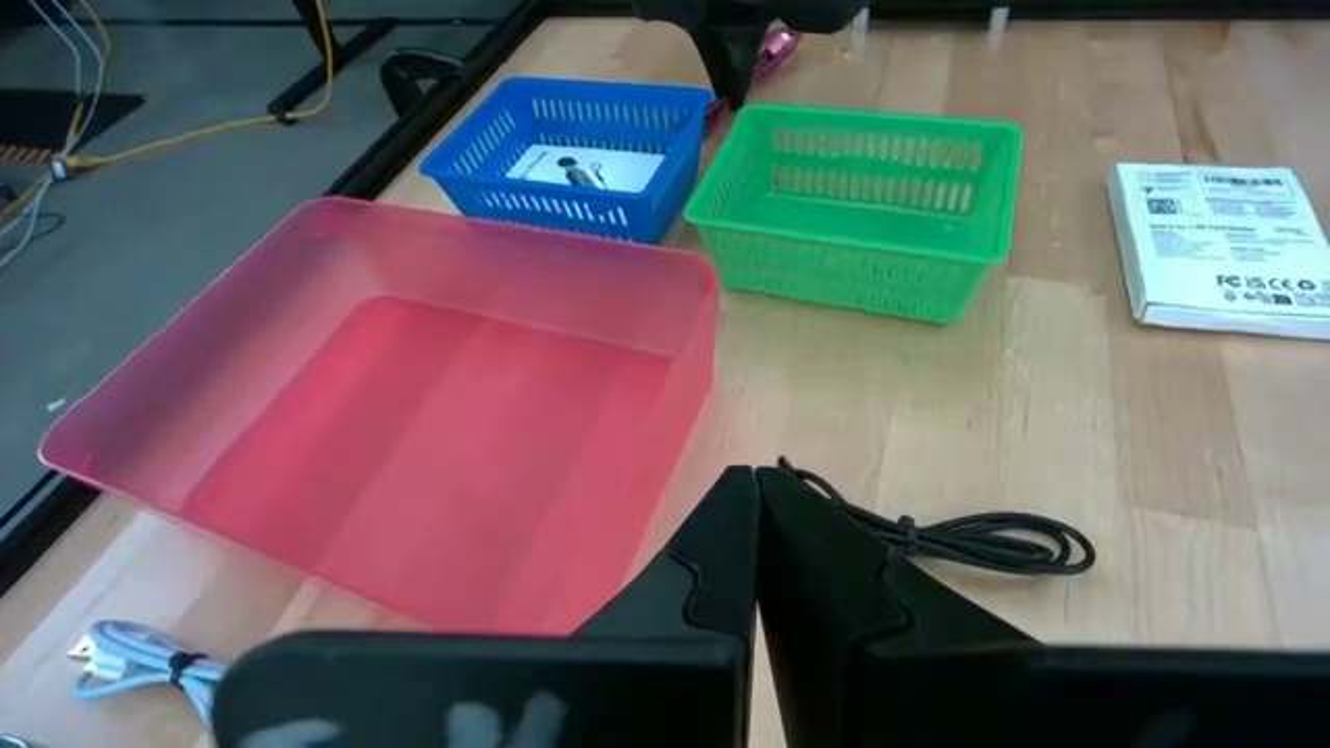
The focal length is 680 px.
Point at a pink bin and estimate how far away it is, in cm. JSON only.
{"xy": [404, 412], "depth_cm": 35.7}
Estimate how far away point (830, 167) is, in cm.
40.2
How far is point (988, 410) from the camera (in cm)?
31.1
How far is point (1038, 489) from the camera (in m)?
0.284
